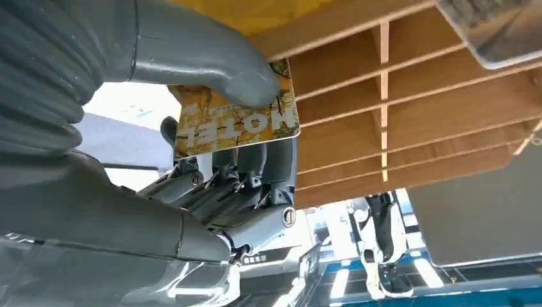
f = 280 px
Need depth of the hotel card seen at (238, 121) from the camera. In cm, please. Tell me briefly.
The distance from the camera to the hotel card seen at (238, 121) is 12.4cm.
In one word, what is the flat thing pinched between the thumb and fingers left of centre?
Card
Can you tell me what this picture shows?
A grey robotic hand holds a gold patterned card with HOTEL lettering beside a wooden rack with compartments, with a bright room and other equipment in the background.
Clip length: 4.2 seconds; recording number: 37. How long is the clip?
The clip is 4.2 seconds long.
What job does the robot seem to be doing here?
It seems to be handling a hotel card next to a wooden rack, perhaps to put it in or take it out.
